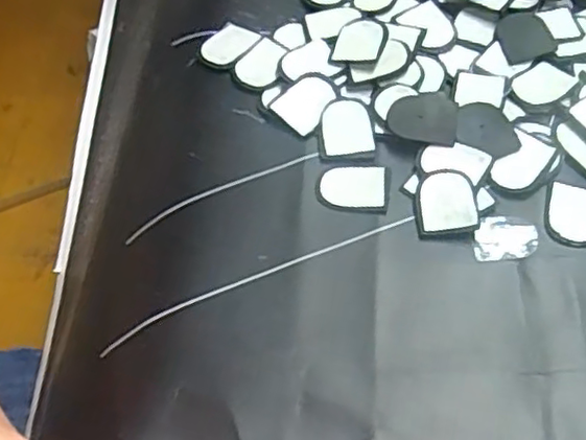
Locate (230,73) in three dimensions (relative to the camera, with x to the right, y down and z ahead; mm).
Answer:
(-32, -77, 361)

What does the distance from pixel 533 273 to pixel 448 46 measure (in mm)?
138

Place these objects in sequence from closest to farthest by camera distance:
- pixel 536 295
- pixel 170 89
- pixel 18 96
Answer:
pixel 536 295, pixel 170 89, pixel 18 96

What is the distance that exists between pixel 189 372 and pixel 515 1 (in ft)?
0.86

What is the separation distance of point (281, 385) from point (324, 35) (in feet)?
0.64

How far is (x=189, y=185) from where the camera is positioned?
328mm

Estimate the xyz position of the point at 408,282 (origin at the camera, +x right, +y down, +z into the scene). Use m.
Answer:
(0.050, 0.027, 0.281)

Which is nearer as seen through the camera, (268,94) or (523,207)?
(523,207)

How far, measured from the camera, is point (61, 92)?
136.3 cm

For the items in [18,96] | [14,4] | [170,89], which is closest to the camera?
[170,89]

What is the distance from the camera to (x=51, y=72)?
137.8cm

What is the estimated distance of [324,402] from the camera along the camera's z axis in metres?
0.25

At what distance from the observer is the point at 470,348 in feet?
0.86

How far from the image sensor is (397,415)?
0.25m

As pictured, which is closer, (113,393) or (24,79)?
(113,393)

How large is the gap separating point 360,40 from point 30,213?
917 millimetres

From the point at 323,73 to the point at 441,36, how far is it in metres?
0.07

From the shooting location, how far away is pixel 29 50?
4.766ft

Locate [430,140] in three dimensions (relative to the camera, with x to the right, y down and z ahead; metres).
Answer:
(0.067, -0.038, 0.318)

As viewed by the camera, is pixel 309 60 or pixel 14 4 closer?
pixel 309 60

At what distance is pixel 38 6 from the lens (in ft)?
5.07

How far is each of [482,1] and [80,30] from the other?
4.086 ft

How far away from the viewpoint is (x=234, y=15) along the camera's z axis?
384mm
